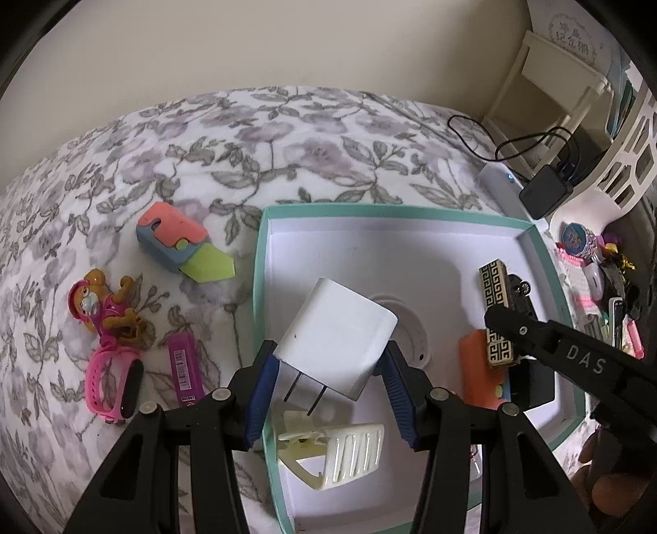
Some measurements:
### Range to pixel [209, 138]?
~24.5 cm

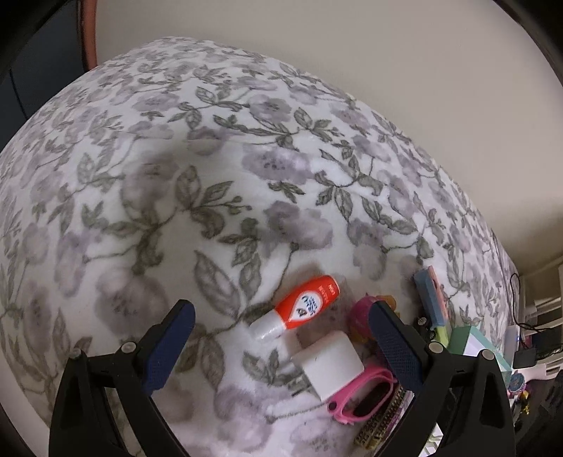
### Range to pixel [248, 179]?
~20.6 cm

